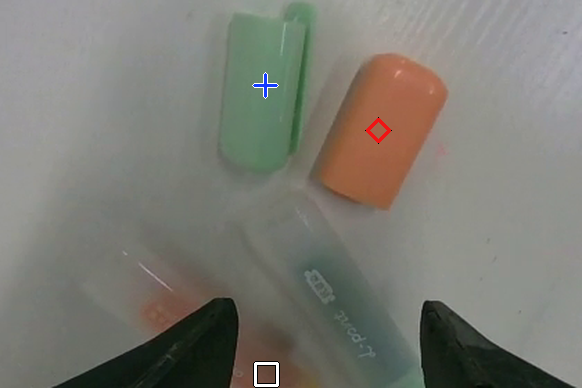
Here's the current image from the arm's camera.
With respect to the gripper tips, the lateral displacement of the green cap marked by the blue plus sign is 0.016 m to the left.
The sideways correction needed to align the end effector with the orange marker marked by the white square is 0.021 m to the left.
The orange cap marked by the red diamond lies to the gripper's right.
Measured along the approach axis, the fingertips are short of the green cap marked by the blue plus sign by 0.042 m.
